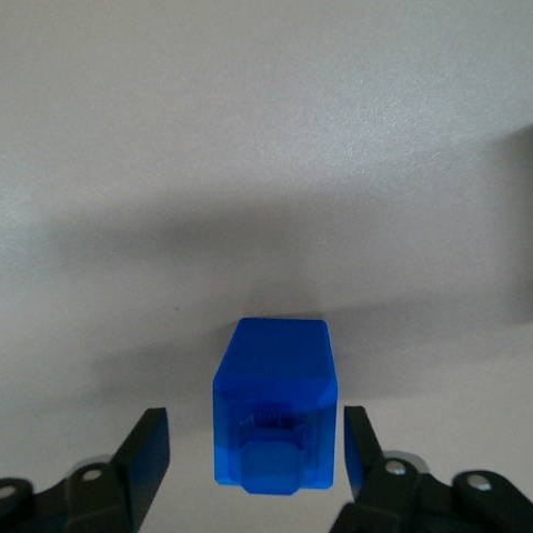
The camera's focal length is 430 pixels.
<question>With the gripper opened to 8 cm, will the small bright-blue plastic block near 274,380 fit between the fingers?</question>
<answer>Yep</answer>
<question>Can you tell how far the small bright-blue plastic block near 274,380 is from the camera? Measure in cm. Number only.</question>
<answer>15.2</answer>
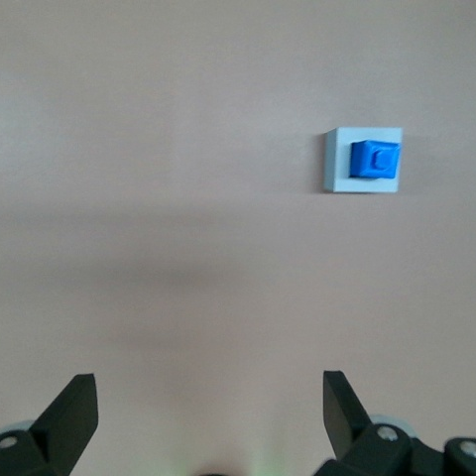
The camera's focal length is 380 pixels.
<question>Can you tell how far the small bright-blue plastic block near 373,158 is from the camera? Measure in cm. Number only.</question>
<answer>50.0</answer>
